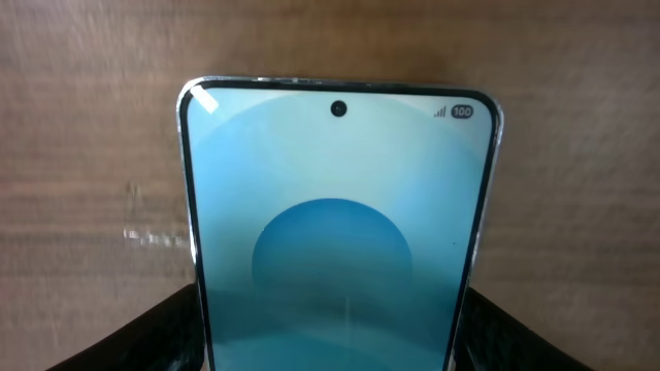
Query: From this vantage point, how far off is point (x=318, y=81) (cm)? Just the number.
Result: 7.1
Query: Looking at this photo, what's the depth of point (x=42, y=300) (cm)? Just the number.
Result: 9.8
Query: Of point (x=151, y=231) and point (x=439, y=108), which one is farther from the camera?
Result: point (x=151, y=231)
Query: How far into the scene is point (x=545, y=197), counting from the camera (cm)? Just the number.
Result: 9.0
Query: Work out how far point (x=373, y=24) is from the camera's viewpoint. I need it in cm. Just the number.
Result: 7.5
Query: Distance of point (x=62, y=244) from the lens (cm)? Just the number.
Result: 9.2
